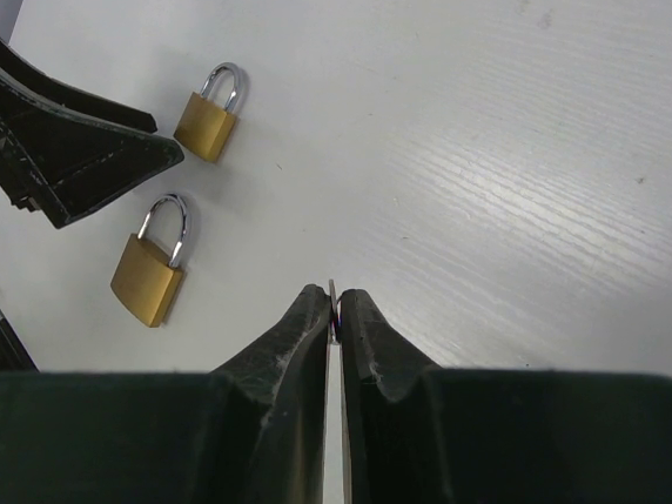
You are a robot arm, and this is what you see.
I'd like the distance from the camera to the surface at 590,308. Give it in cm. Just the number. 20.8
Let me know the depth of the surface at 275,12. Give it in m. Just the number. 0.330
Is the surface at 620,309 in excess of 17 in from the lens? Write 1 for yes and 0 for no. 0
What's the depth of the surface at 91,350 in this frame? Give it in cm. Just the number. 41.9
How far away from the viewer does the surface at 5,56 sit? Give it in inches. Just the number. 12.1
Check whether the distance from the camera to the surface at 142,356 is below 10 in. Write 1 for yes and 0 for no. 0
